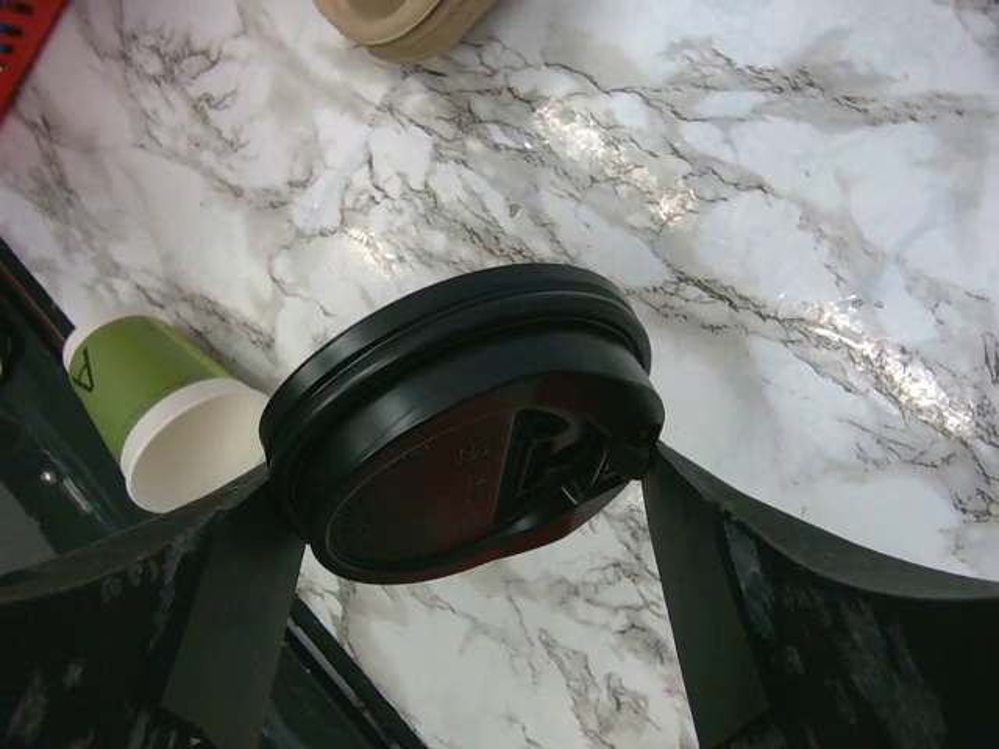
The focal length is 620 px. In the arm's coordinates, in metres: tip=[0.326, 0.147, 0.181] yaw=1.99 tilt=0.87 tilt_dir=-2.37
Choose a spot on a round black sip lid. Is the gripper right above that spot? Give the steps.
Round black sip lid: at (459, 429)
Going straight down, the gripper lands at: (478, 458)
Gap right in the picture ≈ 0.014 m (as if seen from straight overhead; perspective puts the point's pixel left of the landing spot)
Gap up in the picture ≈ 0.014 m
Picture right, in the arm's axes = (cos(yaw), sin(yaw)) = (cos(1.99), sin(1.99)) = (-0.407, 0.913)
Picture up, in the arm's axes = (-sin(yaw), cos(yaw)) = (-0.913, -0.407)
Move = gap right × picture right + gap up × picture up = 0.014 × (-0.407, 0.913) + 0.014 × (-0.913, -0.407) = (-0.018, 0.007) m
New position = tip + move = (0.326, 0.147) + (-0.018, 0.007) = (0.308, 0.154) m
Distance to move = √((-0.018)² + 0.007²) = 0.019 m
Lined up (within 0.02 m)? 0.019 < 0.02, so yes
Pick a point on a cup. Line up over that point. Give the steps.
Cup: at (175, 417)
Going straight down, the gripper lands at: (478, 458)
Gap right in the picture ≈ -0.206 m
Gap up in the picture ≈ -0.010 m (as if seen from straight overhead; perspective puts the point's pixel above the landing spot)
Picture right, in the arm's axes = (cos(yaw), sin(yaw)) = (cos(1.99), sin(1.99)) = (-0.407, 0.913)
Picture up, in the arm's axes = (-sin(yaw), cos(yaw)) = (-0.913, -0.407)
Move = gap right × picture right + gap up × picture up = -0.206 × (-0.407, 0.913) + (-0.010) × (-0.913, -0.407) = (0.093, -0.184) m
New position = tip + move = (0.326, 0.147) + (0.093, -0.184) = (0.419, -0.037) m
Distance to move = √(0.093² + (-0.184)²) = 0.206 m
Lined up already (within 0.02 m)? 0.206 ≥ 0.02, so no
